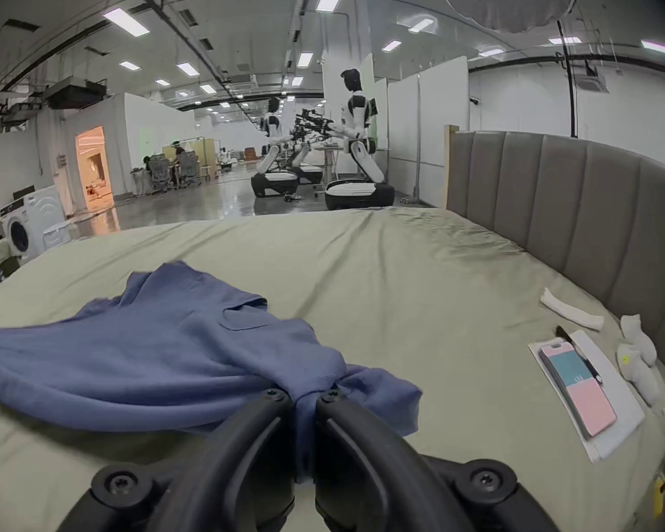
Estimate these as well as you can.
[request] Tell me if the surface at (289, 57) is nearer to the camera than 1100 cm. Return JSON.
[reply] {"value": true}
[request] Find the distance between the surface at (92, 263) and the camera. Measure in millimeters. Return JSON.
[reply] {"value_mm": 541}
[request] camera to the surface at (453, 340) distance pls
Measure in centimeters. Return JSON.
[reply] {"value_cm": 32}
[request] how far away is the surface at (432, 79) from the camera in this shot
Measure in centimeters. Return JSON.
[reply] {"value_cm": 240}
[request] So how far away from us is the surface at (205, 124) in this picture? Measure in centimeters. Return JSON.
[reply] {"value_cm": 661}
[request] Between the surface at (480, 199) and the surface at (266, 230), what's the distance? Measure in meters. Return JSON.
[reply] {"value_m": 0.77}
